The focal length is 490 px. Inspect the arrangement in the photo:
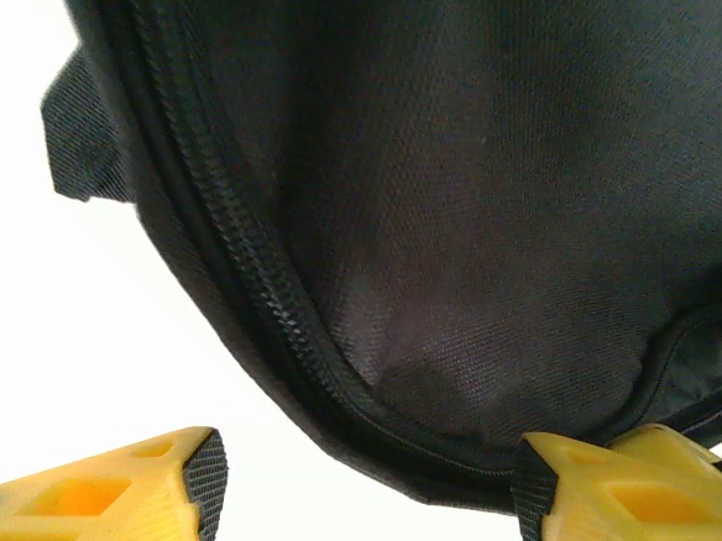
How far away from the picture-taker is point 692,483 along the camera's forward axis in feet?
0.225

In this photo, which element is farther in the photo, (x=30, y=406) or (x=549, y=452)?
(x=30, y=406)

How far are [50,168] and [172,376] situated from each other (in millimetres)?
94

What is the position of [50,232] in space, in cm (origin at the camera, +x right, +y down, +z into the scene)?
(-10.3, -1.2, 16.1)

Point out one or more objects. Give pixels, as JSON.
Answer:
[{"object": "coarse-toothed black zipper", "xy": [244, 267]}]

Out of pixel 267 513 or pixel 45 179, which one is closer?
pixel 45 179

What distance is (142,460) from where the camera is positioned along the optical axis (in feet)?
0.249

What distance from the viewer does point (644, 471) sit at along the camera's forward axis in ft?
0.237

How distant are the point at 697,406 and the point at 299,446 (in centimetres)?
17.5

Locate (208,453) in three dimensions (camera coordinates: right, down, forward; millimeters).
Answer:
(-27, 32, 85)

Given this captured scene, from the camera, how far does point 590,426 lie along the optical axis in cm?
13.9

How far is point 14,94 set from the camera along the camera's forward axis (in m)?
0.142

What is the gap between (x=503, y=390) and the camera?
0.397ft

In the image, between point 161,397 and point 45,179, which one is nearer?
point 45,179

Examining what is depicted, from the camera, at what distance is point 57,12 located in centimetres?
13.8

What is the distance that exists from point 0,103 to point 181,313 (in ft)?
0.292

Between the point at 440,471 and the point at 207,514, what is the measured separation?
47 millimetres

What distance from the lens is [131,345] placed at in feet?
0.619
